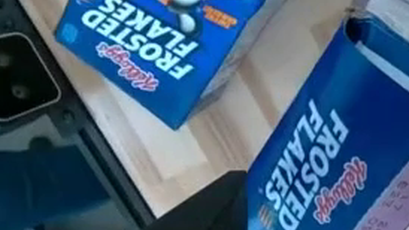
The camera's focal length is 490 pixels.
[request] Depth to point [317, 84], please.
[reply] 101 mm
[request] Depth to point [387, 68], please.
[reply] 91 mm
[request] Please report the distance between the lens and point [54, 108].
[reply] 286 mm
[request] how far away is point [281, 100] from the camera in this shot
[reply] 239 mm
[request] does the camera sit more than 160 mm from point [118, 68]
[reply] yes
